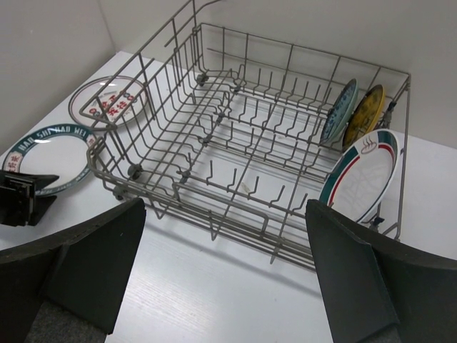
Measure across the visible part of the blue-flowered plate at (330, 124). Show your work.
Physical span ≈ 14.2 cm
Edges: (323, 144), (357, 82)
Span in the image = √((357 − 323)² + (144 − 82)²) = 71 px
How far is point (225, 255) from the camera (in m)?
0.519
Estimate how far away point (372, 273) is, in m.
0.077
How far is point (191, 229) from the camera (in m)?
0.547
